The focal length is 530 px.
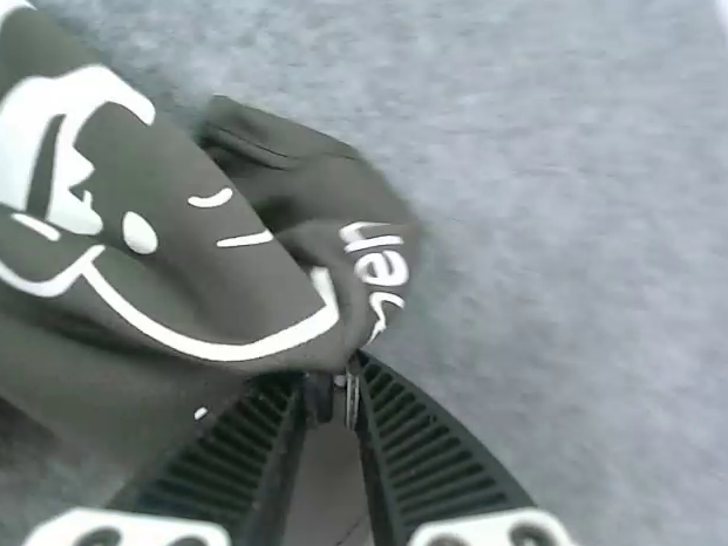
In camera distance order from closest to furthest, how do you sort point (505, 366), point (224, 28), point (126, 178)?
point (126, 178), point (224, 28), point (505, 366)

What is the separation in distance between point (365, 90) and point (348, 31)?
0.084 feet

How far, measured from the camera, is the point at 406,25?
0.234m

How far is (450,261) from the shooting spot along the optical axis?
0.798 ft

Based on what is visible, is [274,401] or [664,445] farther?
[664,445]

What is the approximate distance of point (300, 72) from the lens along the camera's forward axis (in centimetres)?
22.4

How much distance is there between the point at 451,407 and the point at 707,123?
7.89 inches

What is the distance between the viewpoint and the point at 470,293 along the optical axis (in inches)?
9.69

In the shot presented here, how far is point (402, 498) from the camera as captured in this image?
84 millimetres

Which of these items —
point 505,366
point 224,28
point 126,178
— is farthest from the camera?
point 505,366

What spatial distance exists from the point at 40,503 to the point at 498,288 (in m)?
0.210

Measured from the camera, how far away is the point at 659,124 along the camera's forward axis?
268mm

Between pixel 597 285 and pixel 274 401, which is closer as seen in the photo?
pixel 274 401

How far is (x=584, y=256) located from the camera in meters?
0.260

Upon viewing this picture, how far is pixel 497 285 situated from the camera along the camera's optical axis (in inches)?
9.81

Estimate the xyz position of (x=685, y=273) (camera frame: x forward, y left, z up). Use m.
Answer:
(0.274, -0.168, 0.000)

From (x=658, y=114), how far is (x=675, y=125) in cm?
1.2

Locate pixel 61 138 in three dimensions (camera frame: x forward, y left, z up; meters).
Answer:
(0.131, 0.074, 0.033)

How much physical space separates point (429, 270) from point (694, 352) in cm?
15.5

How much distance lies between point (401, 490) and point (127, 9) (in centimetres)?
20.8

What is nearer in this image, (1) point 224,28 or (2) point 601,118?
(1) point 224,28

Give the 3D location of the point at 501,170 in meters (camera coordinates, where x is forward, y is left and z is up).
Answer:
(0.248, -0.065, 0.048)

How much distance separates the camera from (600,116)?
259 mm
